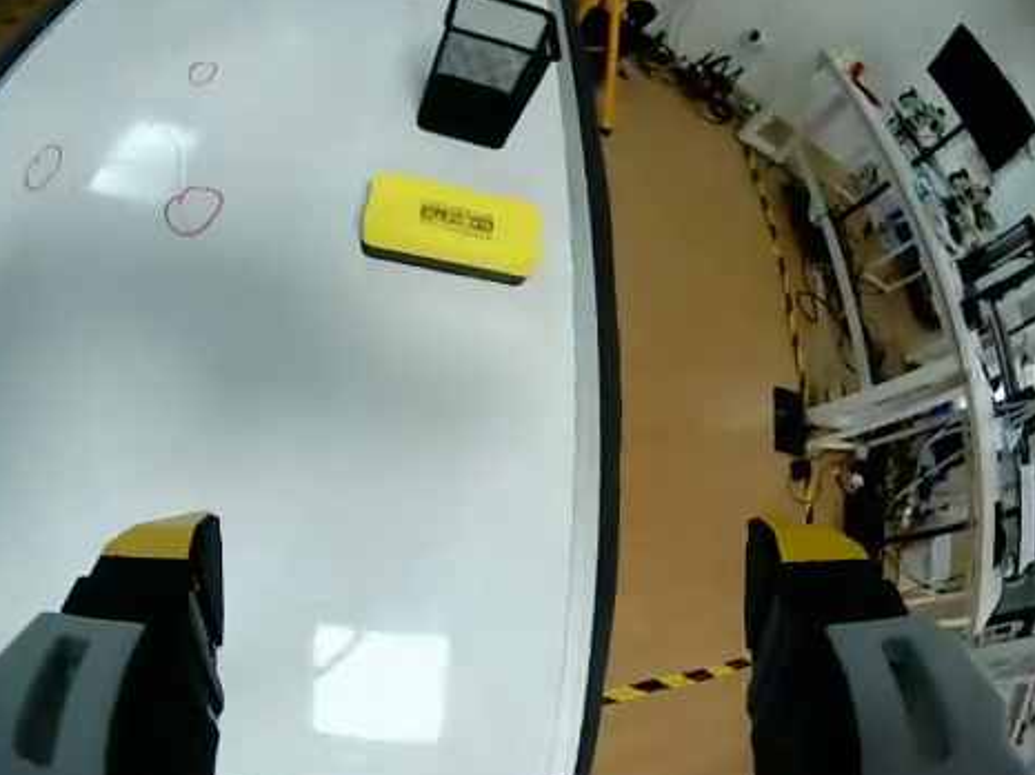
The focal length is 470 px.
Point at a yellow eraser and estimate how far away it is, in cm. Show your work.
Position in the image: (420, 223)
Edge pixels: (364, 211), (541, 246)
Apparent size = √((541 - 364)² + (246 - 211)²) = 180 px
Real size ≈ 10.9 cm
Distance from the camera = focal length · real size / apparent size = 470 · 10.9 / 180 = 28.5 cm
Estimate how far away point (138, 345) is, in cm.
21.0
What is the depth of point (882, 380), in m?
1.779
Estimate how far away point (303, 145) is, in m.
0.295
